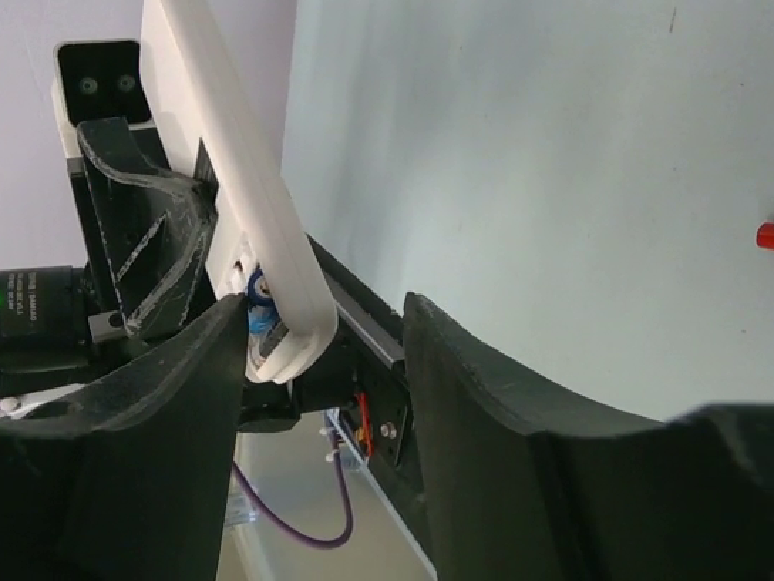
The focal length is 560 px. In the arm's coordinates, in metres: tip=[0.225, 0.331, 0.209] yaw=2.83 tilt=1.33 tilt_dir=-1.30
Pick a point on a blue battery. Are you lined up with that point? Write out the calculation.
Blue battery: at (255, 313)
Spot straight below the gripper: (324, 306)
Offset right in the image ≈ -0.013 m
Offset up in the image ≈ -0.002 m
Image right, in the arm's axes = (cos(yaw), sin(yaw)) = (cos(2.83), sin(2.83)) = (-0.952, 0.307)
Image up, in the arm's axes = (-sin(yaw), cos(yaw)) = (-0.307, -0.952)
Move = offset right × image right + offset up × image up = -0.013 × (-0.952, 0.307) + (-0.002) × (-0.307, -0.952) = (0.013, -0.002) m
New position = tip + move = (0.225, 0.331) + (0.013, -0.002) = (0.238, 0.329) m
Distance to move = √(0.013² + (-0.002)²) = 0.013 m
Lined up (within 0.02 m)? 0.013 < 0.02, so yes
